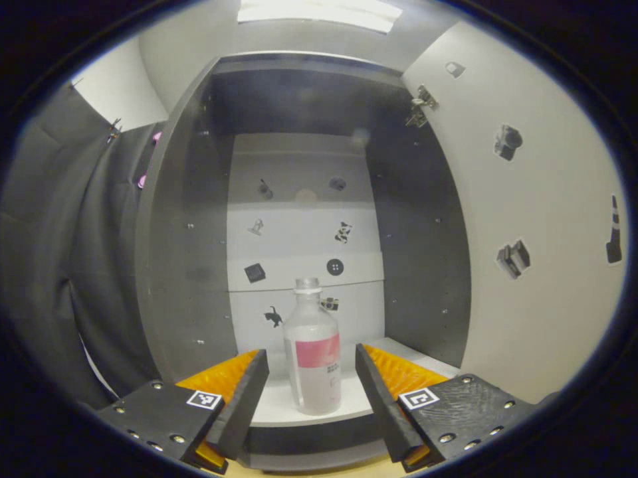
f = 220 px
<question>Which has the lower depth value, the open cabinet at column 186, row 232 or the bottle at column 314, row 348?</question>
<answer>Looks like the bottle.</answer>
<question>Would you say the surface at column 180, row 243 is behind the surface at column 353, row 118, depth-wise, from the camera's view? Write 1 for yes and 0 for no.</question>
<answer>0</answer>
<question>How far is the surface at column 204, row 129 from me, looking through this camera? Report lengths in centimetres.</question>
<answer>Its depth is about 25.5 centimeters.</answer>
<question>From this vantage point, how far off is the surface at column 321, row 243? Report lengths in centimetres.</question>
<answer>I'd say 49.1 centimeters.</answer>
